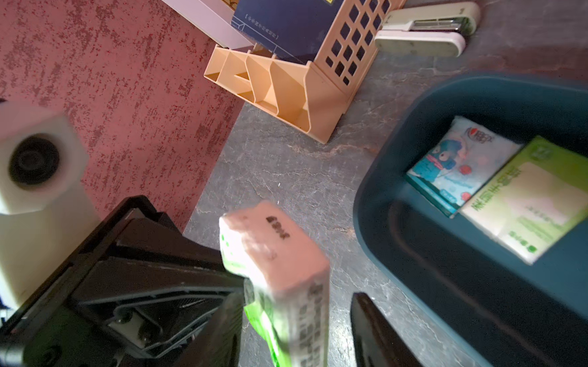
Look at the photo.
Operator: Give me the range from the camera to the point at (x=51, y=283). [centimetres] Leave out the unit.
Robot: 11.0
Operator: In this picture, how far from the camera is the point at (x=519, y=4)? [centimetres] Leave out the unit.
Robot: 21.6
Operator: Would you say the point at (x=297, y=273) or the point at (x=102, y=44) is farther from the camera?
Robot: point at (x=102, y=44)
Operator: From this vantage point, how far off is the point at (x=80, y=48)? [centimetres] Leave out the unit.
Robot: 38.6
